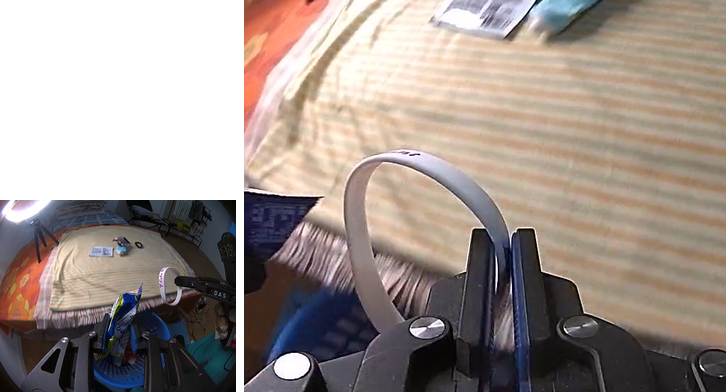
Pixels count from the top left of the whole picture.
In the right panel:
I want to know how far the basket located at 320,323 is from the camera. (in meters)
0.327 meters from the camera.
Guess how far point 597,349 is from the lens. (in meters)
I'd say 0.076 meters.
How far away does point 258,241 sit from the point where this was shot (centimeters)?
Around 17.0 centimeters.
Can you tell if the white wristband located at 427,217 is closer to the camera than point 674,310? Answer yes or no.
No.
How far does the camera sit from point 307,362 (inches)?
It's roughly 2.9 inches from the lens.
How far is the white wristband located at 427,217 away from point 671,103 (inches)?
The distance is about 5.9 inches.
